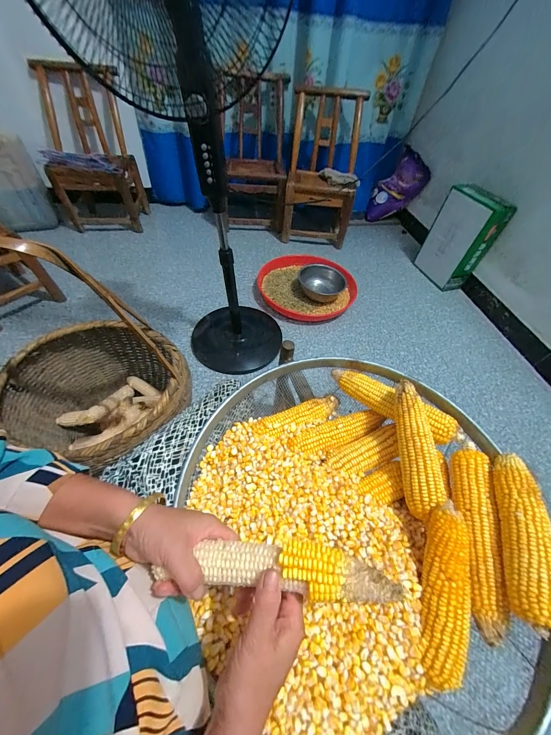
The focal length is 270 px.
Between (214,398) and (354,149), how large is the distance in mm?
1683

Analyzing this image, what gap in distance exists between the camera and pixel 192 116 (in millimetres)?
496

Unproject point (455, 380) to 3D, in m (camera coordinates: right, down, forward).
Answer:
(0.684, 0.048, 1.030)

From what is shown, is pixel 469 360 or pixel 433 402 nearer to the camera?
pixel 433 402

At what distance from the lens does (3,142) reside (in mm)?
1064

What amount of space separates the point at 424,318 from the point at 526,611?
1.110m

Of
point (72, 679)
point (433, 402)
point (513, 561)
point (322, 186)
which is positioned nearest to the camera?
point (72, 679)

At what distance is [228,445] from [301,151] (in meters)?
1.674

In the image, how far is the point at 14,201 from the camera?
1198 millimetres

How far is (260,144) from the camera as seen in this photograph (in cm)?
155.7

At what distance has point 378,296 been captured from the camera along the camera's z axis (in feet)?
4.328

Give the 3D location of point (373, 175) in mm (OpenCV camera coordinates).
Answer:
(565, -1106, 1556)

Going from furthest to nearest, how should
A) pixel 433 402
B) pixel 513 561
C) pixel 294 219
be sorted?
pixel 294 219 → pixel 433 402 → pixel 513 561

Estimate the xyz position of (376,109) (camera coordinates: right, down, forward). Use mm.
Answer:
(518, -1319, 1382)

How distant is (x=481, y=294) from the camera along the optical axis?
1252 mm

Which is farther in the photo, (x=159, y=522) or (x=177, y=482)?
(x=177, y=482)

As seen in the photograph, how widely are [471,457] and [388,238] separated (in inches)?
60.78

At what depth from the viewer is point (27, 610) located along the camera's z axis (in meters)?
0.170

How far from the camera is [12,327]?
1017 mm

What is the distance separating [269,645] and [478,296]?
4.975ft

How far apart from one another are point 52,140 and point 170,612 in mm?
1984

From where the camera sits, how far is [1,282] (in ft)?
3.739
